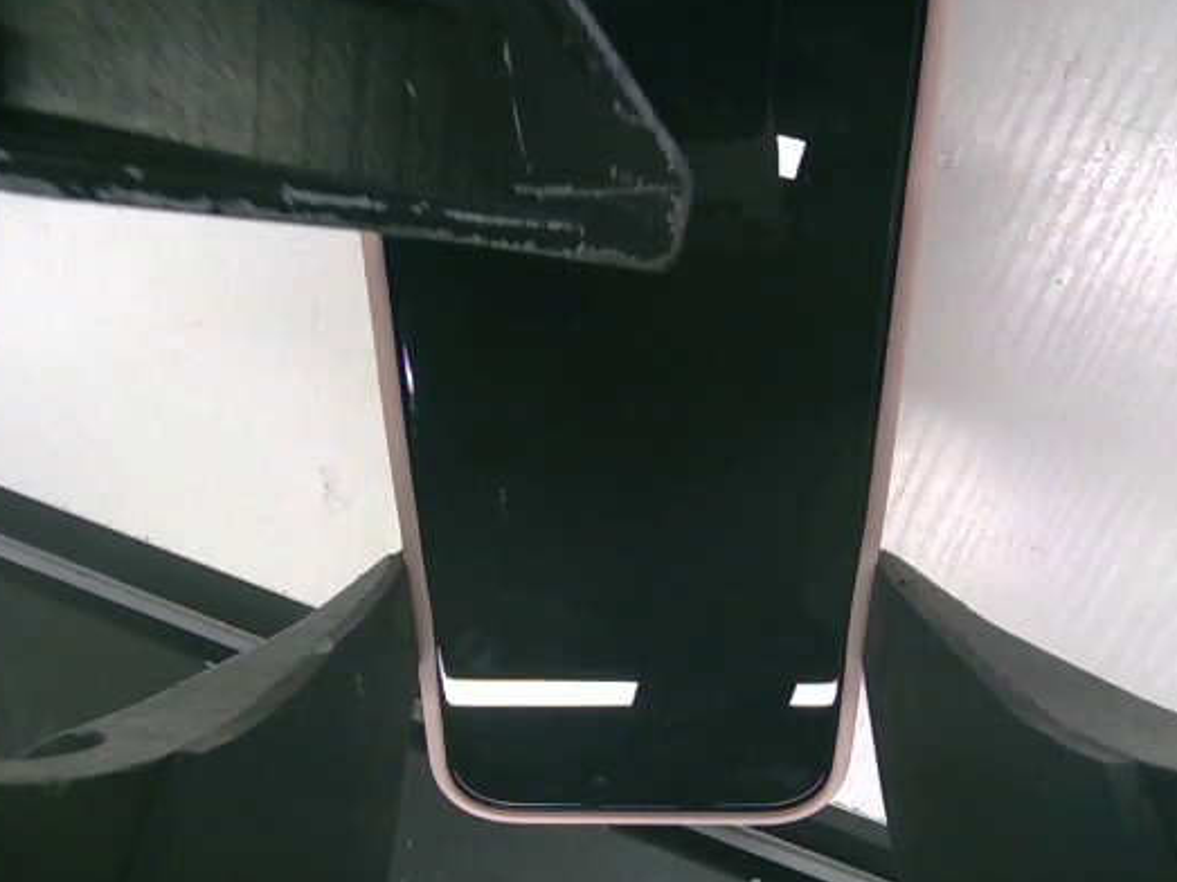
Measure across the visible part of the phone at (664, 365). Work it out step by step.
True size: about 7.2 cm
Edges: (376, 347), (897, 380)
Size in pixels = sqrt((897 - 376)^2 + (380 - 347)^2) = 522 px
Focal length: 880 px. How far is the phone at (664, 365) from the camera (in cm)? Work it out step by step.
Distance = focal length * true size / size in pixels = 880 * 7.2 / 522 = 12.1 cm
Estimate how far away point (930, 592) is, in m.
0.121
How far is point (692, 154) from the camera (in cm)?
10.8
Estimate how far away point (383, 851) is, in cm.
11.8
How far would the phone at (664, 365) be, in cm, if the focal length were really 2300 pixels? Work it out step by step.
Distance = focal length * true size / size in pixels = 2300 * 7.2 / 522 = 31.7 cm
